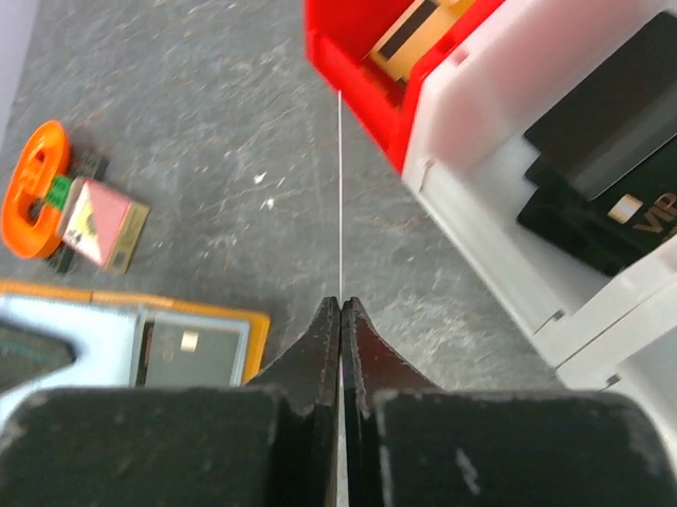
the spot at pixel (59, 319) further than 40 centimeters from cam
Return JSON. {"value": false}
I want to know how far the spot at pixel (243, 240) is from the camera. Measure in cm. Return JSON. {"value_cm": 34.6}
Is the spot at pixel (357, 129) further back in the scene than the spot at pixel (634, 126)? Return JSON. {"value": true}
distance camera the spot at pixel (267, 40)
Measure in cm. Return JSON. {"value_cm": 37.6}
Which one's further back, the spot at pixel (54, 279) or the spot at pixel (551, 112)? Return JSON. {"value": "spot at pixel (54, 279)"}
